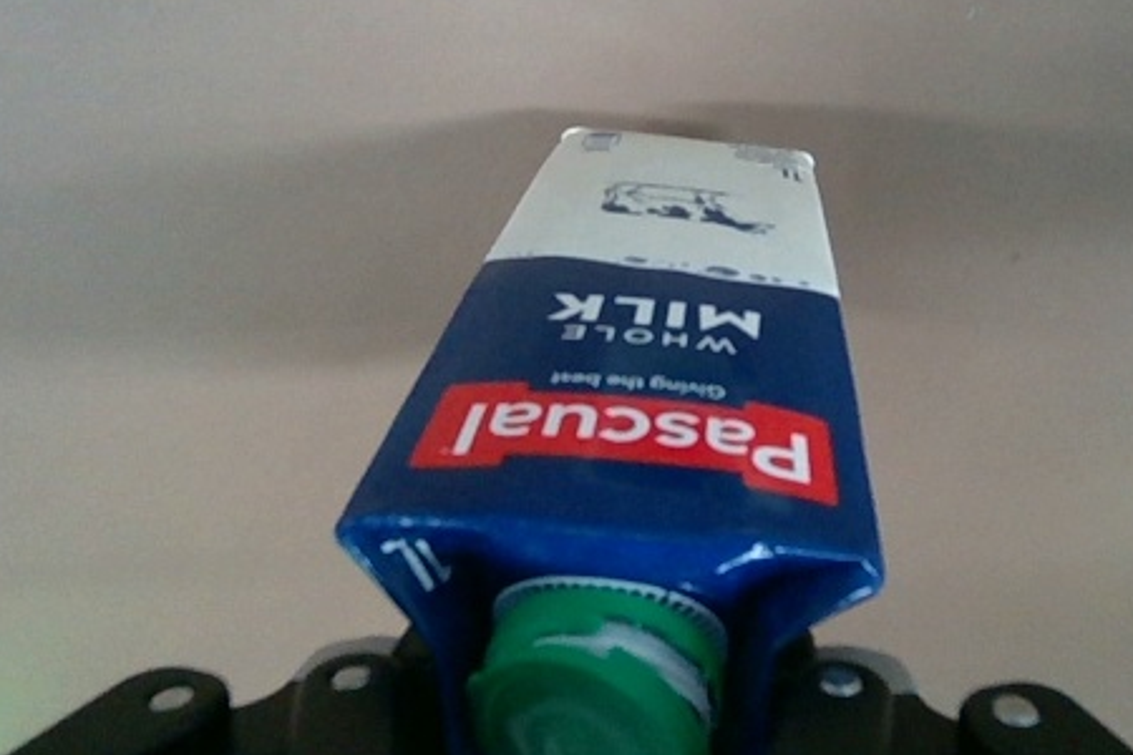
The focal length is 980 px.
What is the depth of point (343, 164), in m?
0.347
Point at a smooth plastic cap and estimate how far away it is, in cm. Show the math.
Pixel: (595, 688)
Endpoints: (474, 719), (713, 719)
Size in the image = 713 - 474 = 239 px
Physical size: about 2.8 cm
Distance = focal length * physical size / size in the image = 980 * 2.8 / 239 = 11.5 cm
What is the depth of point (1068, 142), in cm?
36.1
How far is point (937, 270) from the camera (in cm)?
38.1
